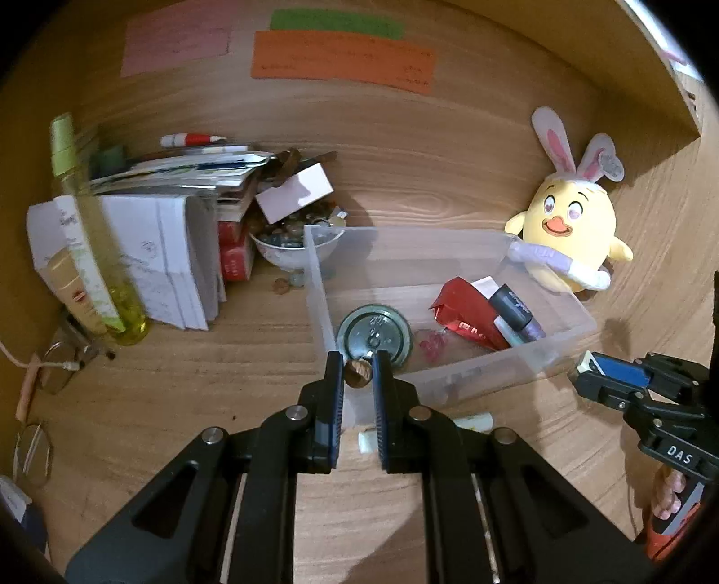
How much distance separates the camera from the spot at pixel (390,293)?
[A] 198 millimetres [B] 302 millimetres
B
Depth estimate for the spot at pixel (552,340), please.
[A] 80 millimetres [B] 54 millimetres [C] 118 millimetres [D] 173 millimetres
D
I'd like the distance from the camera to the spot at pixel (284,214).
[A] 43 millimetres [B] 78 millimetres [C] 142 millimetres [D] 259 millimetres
D
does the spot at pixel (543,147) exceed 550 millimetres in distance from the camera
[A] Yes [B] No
B
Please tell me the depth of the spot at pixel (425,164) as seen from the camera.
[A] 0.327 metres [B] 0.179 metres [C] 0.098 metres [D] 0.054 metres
A
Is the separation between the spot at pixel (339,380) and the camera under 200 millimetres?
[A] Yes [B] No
A
